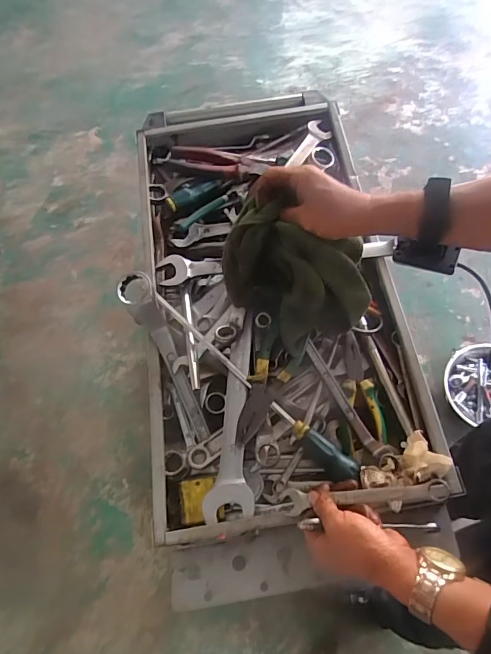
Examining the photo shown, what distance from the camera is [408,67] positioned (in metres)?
1.799

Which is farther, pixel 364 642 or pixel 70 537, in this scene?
pixel 70 537

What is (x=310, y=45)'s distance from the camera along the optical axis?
1.949 meters

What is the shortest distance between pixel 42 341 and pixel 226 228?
992 millimetres

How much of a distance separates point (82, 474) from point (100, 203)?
3.198 ft

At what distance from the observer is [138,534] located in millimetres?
1195

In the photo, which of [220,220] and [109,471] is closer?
[220,220]

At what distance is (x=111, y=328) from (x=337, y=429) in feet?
3.365

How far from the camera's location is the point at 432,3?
6.437 ft

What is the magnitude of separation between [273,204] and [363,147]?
1.368 metres

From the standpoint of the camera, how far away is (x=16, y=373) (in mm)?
1392

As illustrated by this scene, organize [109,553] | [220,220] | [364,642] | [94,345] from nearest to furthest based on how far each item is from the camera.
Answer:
1. [220,220]
2. [364,642]
3. [109,553]
4. [94,345]

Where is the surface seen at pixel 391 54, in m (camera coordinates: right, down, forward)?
(0.666, -1.216, 1.834)

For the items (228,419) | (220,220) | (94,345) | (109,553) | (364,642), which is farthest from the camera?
(94,345)

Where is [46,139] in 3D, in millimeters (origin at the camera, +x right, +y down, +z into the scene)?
(-852, -819, 1908)

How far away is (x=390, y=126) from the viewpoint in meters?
1.647

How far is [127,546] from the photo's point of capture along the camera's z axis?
46.41 inches

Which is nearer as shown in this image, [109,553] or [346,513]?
[346,513]

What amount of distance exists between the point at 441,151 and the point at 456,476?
153.1cm

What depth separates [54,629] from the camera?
109.6 cm

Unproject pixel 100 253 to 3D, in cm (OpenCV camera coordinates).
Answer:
(-53.6, -27.9, 162.8)

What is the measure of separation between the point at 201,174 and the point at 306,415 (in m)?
0.410

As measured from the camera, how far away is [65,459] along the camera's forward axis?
4.186 feet
